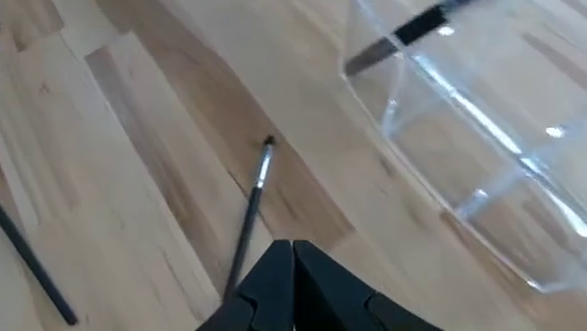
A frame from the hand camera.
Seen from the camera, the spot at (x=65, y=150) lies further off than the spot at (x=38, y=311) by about 4.6 cm.
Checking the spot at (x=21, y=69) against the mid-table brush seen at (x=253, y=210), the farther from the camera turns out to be the spot at (x=21, y=69).
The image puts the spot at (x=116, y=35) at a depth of 31.8 cm.
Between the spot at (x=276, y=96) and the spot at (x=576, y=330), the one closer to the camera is the spot at (x=576, y=330).
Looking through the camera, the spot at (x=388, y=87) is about 28.9 cm away.
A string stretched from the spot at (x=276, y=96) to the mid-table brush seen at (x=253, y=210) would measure 8.4 cm.
